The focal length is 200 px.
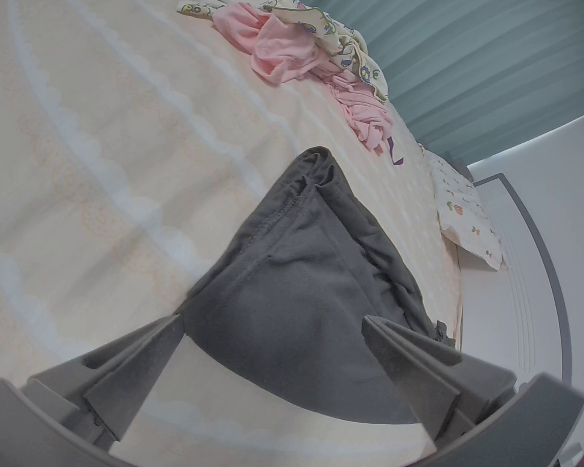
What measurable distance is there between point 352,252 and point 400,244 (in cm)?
18.9

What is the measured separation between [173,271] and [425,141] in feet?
5.930

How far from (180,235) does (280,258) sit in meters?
0.062

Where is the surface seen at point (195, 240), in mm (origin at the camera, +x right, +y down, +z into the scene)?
(-57, 4, 107)

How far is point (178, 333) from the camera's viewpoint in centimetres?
8.2

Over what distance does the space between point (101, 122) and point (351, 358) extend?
0.252 m

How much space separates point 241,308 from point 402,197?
41.8cm

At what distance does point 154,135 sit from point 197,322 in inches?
4.62

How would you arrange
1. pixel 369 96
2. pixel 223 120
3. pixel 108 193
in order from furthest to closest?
pixel 369 96, pixel 223 120, pixel 108 193

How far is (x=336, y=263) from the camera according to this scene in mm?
163

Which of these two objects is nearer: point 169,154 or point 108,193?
point 108,193

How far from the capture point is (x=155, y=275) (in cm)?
8.6

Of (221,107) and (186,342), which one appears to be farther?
(221,107)

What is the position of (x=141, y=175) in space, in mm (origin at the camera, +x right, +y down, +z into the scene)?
(-87, -34, 91)

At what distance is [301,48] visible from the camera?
7.94 inches

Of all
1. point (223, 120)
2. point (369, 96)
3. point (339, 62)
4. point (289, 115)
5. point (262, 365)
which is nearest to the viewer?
point (262, 365)

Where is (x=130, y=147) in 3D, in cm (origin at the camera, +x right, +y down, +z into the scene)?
(-9.6, -5.2, 8.7)

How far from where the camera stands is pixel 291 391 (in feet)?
0.355

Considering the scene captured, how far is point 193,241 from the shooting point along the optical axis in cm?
10.6

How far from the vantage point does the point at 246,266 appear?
0.349 feet

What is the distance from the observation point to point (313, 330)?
12.6 cm

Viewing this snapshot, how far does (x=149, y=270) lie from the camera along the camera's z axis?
85 mm
